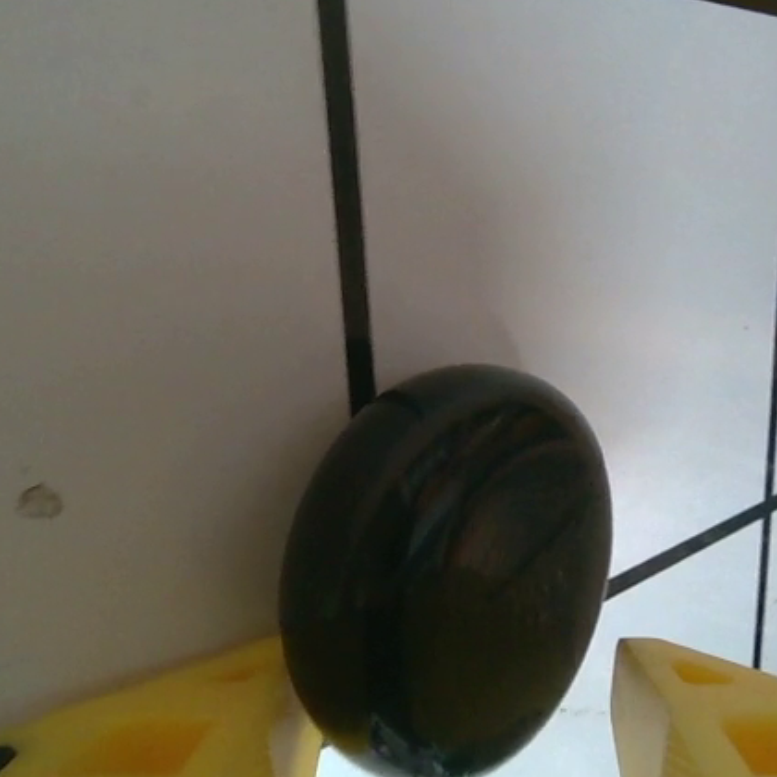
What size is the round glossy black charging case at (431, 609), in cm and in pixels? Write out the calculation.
True size ≈ 4.5 cm
Endpoints: (377, 774), (512, 370)
Size in the image = √((512 − 377)² + (774 − 370)²) = 426 px
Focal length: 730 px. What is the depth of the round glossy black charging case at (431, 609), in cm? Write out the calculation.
Depth = focal length × true size / size in the image = 730 × 4.5 / 426 = 7.7 cm
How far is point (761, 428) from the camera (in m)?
0.154
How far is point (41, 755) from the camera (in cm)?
6.6
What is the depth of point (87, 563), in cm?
7.6
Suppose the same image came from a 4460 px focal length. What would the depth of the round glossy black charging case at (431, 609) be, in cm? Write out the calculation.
Depth = focal length × true size / size in the image = 4460 × 4.5 / 426 = 47.1 cm
